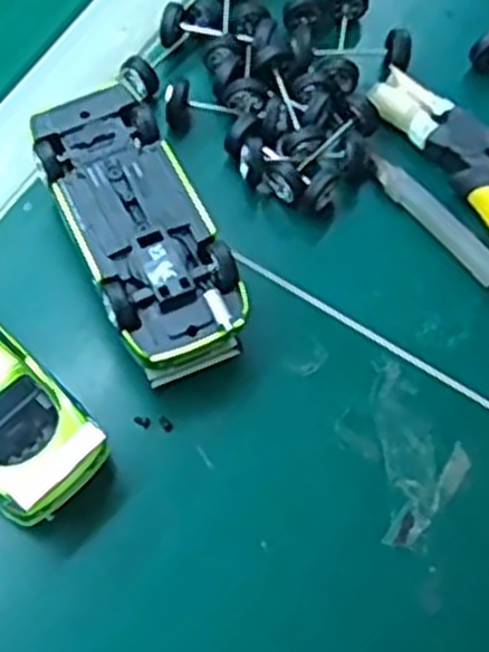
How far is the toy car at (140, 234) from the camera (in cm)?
37.8
